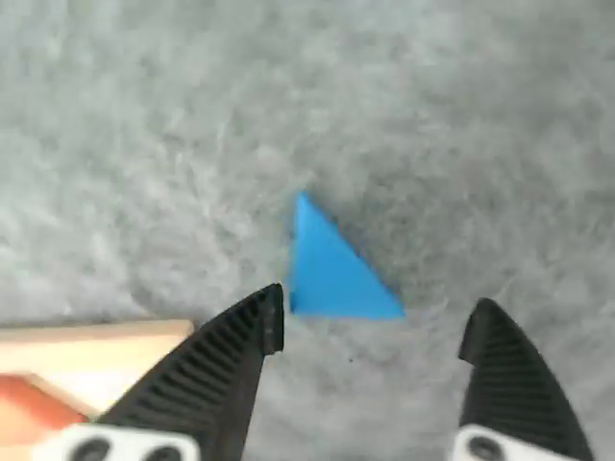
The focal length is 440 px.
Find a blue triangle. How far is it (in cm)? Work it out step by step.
Pixel: (331, 271)
Edge pixels: (290, 306), (354, 252)
Size in pixels = √((354 - 290)² + (306 - 252)²) = 84 px
True size ≈ 2.6 cm
Depth = focal length · true size / size in pixels = 440 · 2.6 / 84 = 13.6 cm
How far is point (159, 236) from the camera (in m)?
0.133
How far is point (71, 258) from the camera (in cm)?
13.5
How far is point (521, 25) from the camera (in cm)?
11.7
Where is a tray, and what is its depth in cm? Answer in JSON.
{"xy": [105, 339], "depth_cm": 13.6}
